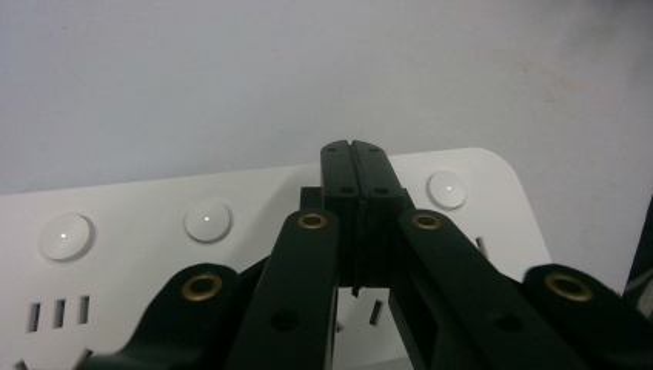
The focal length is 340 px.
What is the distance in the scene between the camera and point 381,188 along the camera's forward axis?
0.280 ft

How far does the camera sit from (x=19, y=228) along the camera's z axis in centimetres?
10.2

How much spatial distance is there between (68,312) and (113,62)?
124mm

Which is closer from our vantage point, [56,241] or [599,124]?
[56,241]

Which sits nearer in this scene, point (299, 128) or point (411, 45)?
point (299, 128)

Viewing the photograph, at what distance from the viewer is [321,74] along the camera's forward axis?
0.577ft

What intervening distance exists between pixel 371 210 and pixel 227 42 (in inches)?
5.58

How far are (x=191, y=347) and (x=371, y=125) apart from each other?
137mm

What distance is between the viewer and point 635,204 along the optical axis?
0.17 m

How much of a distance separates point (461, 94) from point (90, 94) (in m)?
0.19

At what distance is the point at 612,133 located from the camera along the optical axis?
182mm

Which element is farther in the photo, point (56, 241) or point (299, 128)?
point (299, 128)

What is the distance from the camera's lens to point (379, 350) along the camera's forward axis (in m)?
0.10

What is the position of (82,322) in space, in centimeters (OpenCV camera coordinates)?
(-7.0, 3.9, 9.5)

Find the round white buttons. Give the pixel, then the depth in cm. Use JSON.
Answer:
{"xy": [208, 221], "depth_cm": 10.8}

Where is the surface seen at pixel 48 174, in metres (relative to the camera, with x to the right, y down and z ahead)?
(-0.118, -0.004, 0.141)

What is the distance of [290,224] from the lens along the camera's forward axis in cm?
7.5

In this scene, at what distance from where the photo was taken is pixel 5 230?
0.333 feet
